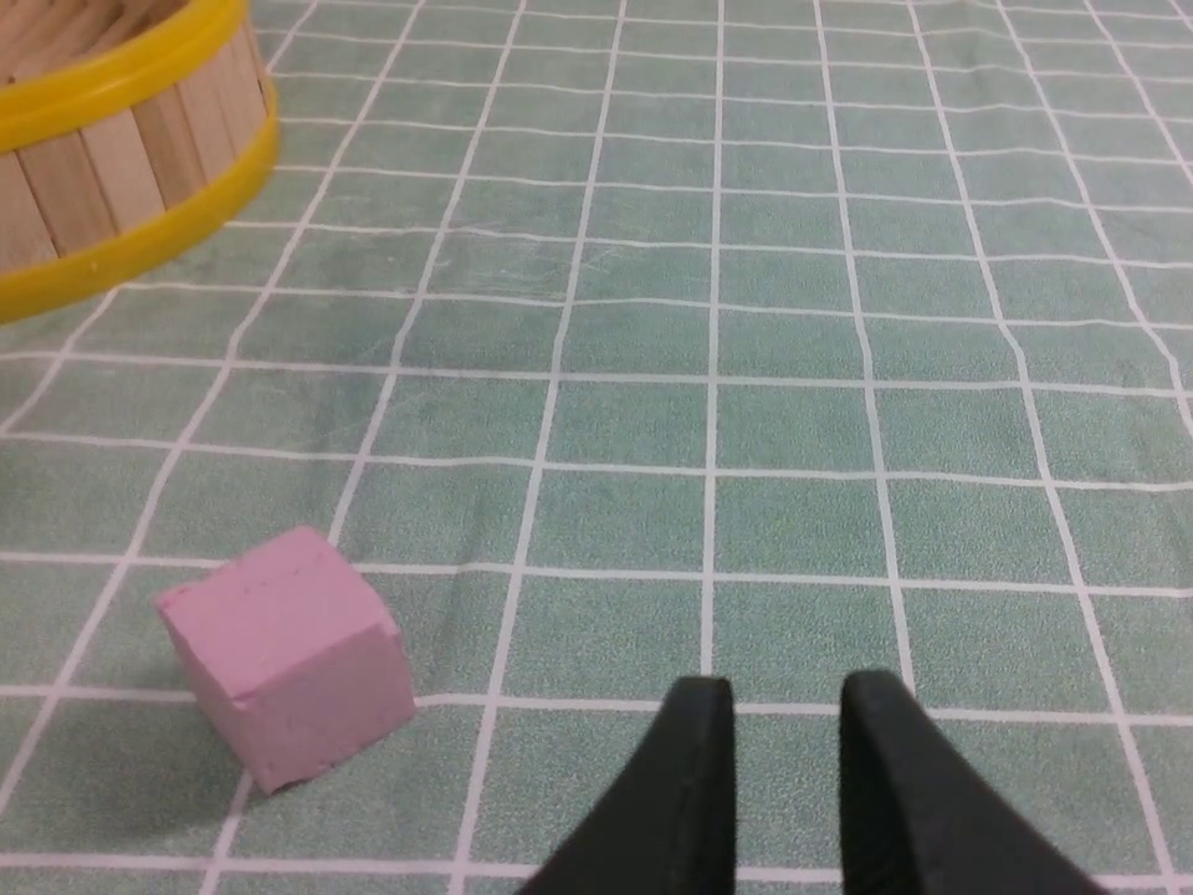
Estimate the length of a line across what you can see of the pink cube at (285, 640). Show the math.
True size ~ 5.0 cm
Edges: (242, 554), (346, 758)
Size in pixels = sqrt((346 - 242)**2 + (758 - 554)**2) = 229 px
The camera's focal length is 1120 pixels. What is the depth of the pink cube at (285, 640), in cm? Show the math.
Depth = focal length * true size / size in pixels = 1120 * 5.0 / 229 = 24.5 cm
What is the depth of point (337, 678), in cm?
23.5
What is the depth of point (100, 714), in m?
0.259
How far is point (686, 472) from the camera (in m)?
0.327
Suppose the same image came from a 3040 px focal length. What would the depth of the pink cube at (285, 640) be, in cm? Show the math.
Depth = focal length * true size / size in pixels = 3040 * 5.0 / 229 = 66.4 cm
